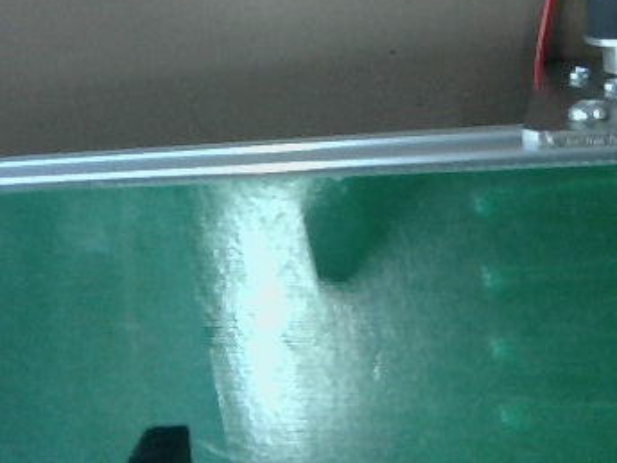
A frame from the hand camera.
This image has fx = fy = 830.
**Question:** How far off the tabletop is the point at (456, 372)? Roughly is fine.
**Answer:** 7 cm.

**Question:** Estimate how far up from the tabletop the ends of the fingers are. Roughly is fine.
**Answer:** 8 cm.

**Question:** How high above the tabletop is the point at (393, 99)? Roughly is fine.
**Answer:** 0 cm.

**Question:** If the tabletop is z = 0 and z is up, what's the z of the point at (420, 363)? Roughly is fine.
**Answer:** 7 cm.

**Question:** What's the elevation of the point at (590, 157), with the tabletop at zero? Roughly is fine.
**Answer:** 7 cm.

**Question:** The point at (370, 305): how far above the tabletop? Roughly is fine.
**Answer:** 7 cm.

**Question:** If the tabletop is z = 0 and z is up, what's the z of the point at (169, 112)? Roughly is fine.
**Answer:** 0 cm.

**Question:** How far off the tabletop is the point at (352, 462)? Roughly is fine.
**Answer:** 7 cm.

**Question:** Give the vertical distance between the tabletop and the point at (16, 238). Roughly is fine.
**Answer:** 7 cm.

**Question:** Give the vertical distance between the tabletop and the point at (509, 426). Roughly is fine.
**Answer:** 7 cm.

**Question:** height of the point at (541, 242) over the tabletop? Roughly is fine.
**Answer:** 7 cm.

